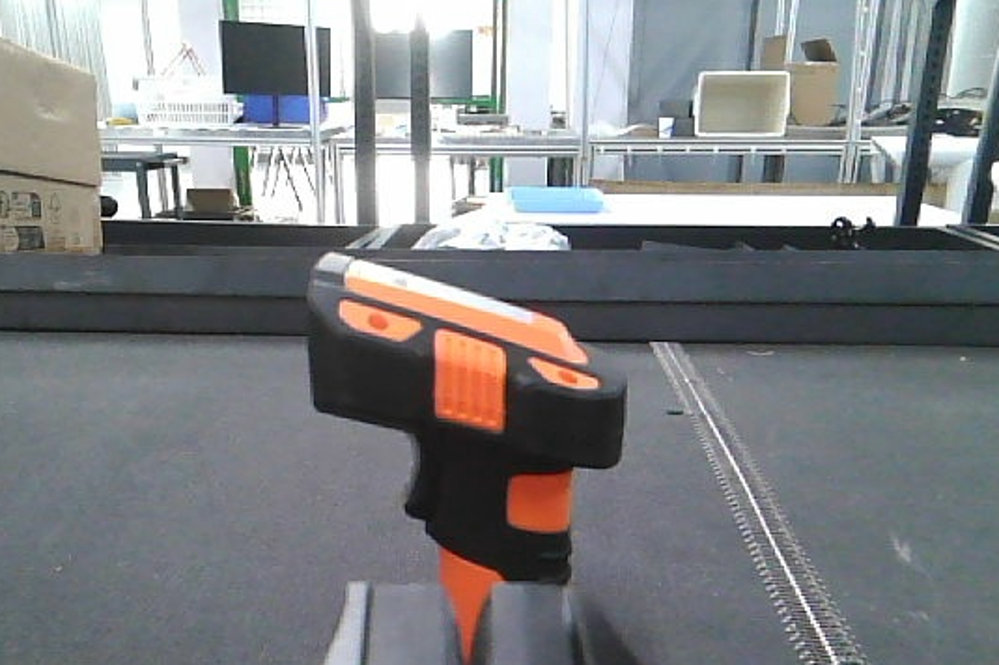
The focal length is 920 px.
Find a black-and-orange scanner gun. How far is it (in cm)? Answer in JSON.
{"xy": [506, 404], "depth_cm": 26.3}
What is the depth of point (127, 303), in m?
0.923
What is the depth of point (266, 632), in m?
0.425
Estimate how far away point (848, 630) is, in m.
0.426
